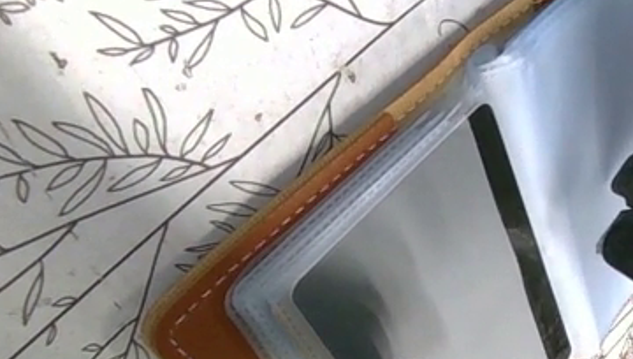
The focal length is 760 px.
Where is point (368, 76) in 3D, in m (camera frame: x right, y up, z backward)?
(0.010, 0.019, -0.144)

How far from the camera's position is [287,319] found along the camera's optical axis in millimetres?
135

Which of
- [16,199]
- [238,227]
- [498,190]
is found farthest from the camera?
[498,190]

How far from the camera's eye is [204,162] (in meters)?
0.129

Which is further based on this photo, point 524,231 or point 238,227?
point 524,231

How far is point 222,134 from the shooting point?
0.425 feet

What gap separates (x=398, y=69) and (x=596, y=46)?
5.7cm

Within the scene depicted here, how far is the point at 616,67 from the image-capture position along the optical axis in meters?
0.179

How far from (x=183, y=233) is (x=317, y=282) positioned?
2.4 cm

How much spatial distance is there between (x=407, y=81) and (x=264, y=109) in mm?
31

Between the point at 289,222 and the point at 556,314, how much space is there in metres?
0.088

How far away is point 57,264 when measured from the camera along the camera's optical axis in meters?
0.119

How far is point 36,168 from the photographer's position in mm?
115

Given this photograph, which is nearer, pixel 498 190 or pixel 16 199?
pixel 16 199

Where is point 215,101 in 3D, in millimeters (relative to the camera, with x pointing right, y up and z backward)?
(-15, 12, -128)

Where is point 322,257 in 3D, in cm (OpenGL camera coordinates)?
(0.1, -1.4, -13.6)

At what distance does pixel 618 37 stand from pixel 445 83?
0.055m

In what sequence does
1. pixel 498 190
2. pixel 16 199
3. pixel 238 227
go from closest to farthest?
1. pixel 16 199
2. pixel 238 227
3. pixel 498 190

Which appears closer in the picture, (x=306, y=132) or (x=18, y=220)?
(x=18, y=220)

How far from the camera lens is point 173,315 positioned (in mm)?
127

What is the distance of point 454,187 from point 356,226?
0.025 meters

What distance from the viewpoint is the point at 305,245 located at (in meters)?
0.133

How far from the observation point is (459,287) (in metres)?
0.160
